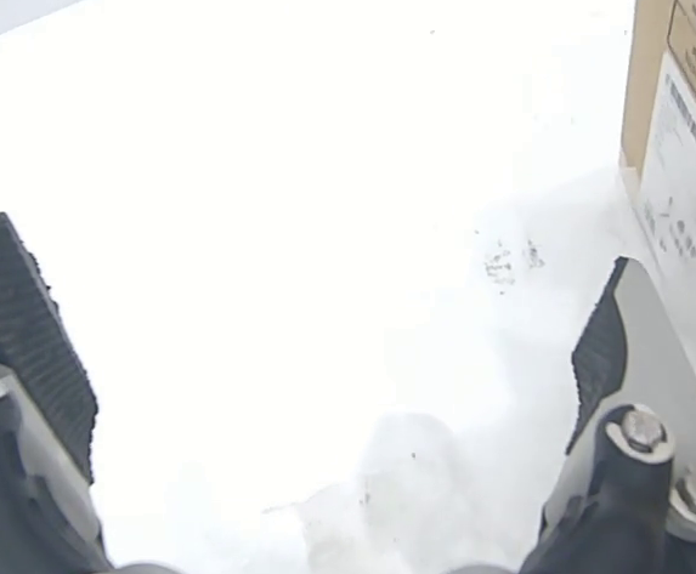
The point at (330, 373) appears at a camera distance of 259 millimeters.
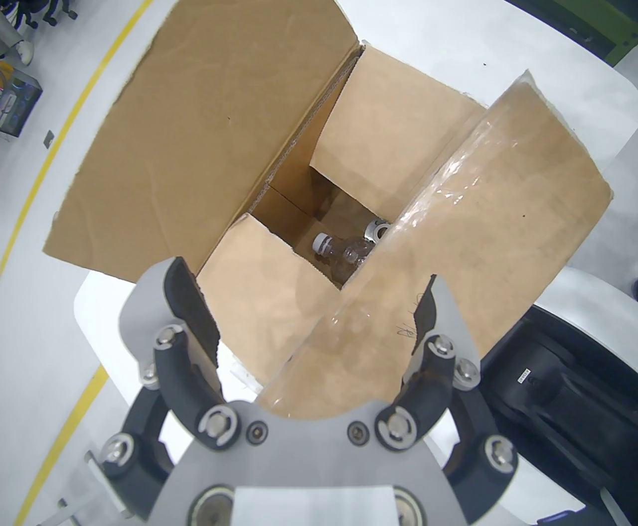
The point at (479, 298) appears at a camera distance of 164 millimeters.
